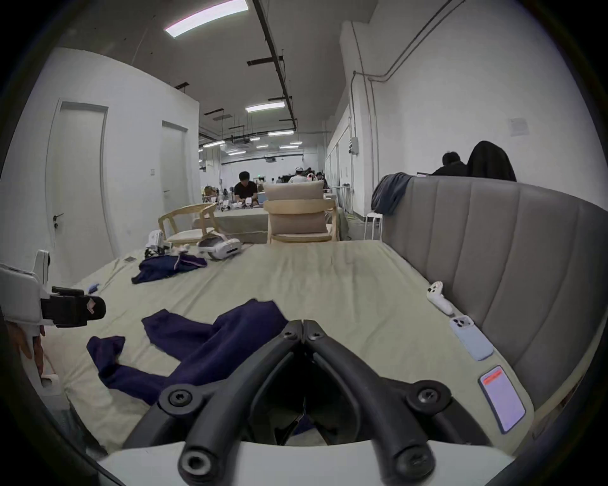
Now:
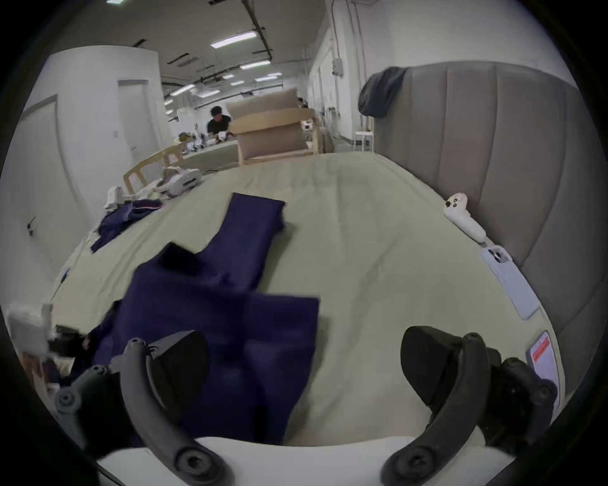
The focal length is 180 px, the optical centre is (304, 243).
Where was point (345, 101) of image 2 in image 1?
[359, 179]
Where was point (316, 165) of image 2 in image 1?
[337, 253]
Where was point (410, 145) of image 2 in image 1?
[408, 240]
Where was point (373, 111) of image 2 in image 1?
[382, 210]
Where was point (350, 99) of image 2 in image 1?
[364, 177]
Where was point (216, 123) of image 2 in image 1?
[243, 188]
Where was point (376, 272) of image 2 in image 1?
[374, 335]
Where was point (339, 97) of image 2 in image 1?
[354, 174]
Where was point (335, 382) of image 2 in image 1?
hidden
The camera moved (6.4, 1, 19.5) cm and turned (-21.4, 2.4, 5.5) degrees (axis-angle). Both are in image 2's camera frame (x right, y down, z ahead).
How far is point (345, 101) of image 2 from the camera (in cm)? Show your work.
Same point in image 1: (359, 179)
Lens distortion: too large to triangulate
Depth by eye ≈ 283.3 cm
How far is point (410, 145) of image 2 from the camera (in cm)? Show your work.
Same point in image 1: (408, 240)
Lens distortion: too large to triangulate
Depth by eye ≈ 47.5 cm
